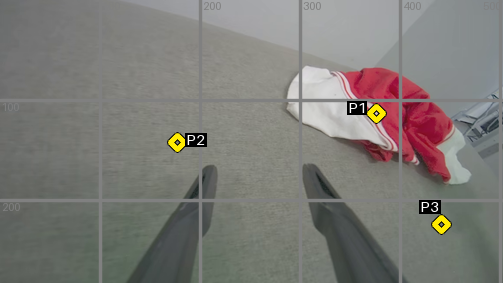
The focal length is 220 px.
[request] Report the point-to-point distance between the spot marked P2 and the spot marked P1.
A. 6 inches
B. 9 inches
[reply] B
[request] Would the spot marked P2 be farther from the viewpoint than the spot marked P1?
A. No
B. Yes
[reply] A
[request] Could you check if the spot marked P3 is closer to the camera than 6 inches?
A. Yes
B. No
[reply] B
